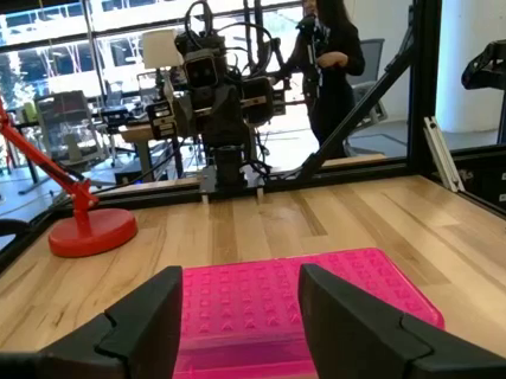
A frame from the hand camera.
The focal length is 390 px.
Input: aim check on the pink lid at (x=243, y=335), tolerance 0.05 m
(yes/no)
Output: no
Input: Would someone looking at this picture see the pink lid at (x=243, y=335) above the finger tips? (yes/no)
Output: No.
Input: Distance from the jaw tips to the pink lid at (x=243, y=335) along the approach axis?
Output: Approx. 0.13 m.
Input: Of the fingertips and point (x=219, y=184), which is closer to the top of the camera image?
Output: Point (x=219, y=184).
